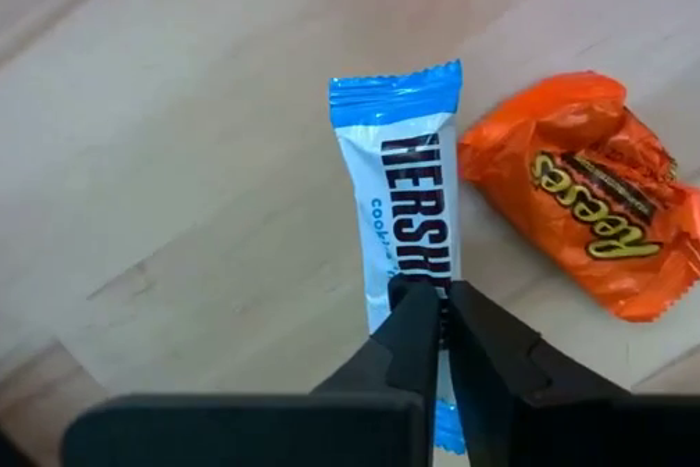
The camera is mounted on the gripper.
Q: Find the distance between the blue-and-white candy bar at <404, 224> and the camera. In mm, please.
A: 104mm
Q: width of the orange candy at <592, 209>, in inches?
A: 1.8in
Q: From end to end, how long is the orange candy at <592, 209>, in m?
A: 0.078m
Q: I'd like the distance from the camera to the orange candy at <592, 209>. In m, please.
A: 0.129m
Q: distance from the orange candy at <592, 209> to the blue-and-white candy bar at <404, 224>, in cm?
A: 6.0cm
